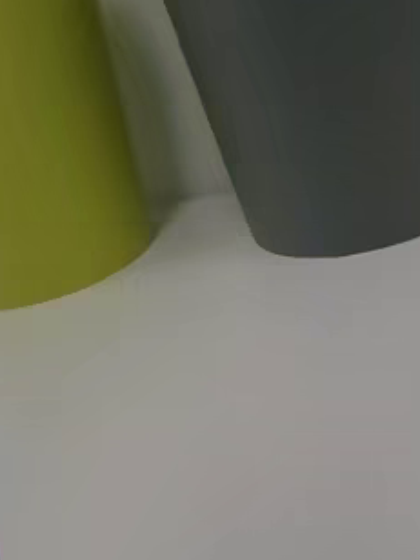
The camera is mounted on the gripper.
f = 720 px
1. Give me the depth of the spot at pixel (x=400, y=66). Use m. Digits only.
0.383
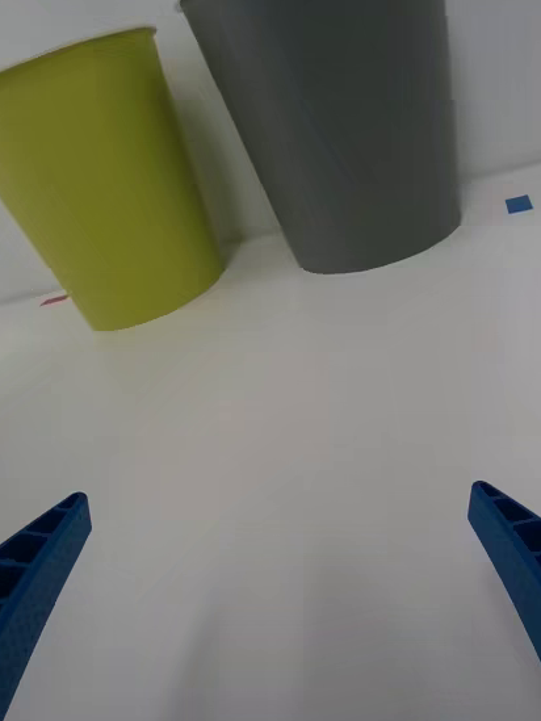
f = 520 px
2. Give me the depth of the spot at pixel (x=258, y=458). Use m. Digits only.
0.266
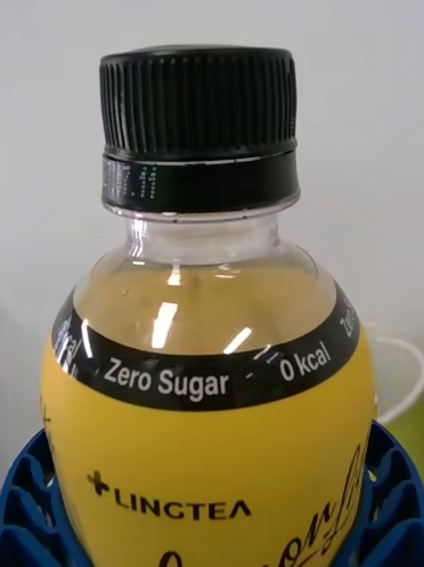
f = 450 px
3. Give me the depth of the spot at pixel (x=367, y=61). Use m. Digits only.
0.385
